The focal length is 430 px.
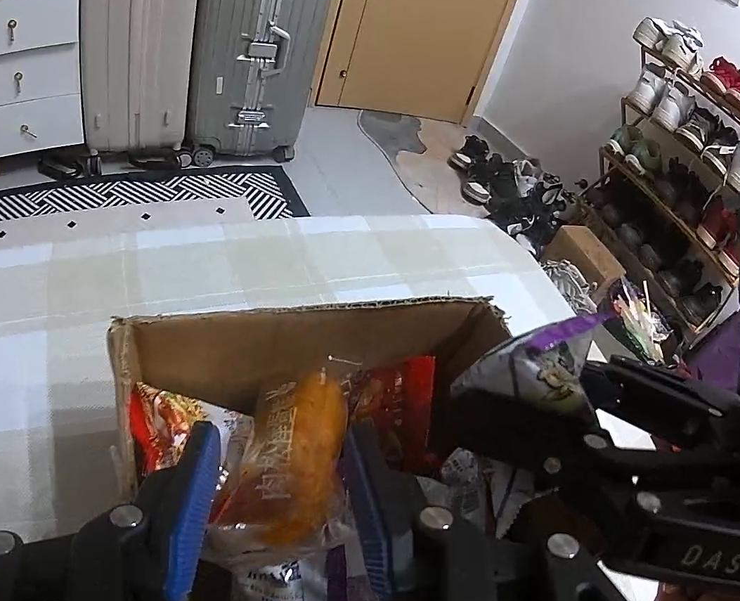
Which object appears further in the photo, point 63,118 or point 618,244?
point 618,244

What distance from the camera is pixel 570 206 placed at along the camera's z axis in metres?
2.00

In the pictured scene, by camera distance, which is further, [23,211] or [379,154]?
[379,154]

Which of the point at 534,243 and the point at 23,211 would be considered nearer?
the point at 23,211

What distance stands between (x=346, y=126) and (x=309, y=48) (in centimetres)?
71.4

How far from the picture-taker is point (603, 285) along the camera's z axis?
1536mm

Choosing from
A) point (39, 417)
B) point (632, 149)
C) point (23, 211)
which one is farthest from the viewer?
point (632, 149)

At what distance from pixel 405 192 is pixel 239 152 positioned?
0.67m

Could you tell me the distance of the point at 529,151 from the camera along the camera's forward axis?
2432 mm

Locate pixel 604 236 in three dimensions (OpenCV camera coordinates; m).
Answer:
(1.104, -0.302, 1.798)

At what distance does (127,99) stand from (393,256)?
120.7 cm

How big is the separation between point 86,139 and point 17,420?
4.500 feet

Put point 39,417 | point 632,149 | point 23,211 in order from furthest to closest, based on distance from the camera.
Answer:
point 632,149 → point 23,211 → point 39,417

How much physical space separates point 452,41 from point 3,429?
2.64 metres

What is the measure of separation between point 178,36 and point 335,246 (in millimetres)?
1105

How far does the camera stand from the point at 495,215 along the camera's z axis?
1807 mm

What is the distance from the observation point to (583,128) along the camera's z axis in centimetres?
208.2

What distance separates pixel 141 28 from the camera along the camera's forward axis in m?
1.00

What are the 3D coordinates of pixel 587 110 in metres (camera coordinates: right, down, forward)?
(1.250, -1.040, 2.038)

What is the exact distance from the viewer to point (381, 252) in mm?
499

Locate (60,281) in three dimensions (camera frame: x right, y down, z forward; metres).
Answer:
(-0.272, -0.021, 0.316)

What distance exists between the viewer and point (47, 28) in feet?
2.76

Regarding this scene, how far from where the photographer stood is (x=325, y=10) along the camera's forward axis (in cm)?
120.4
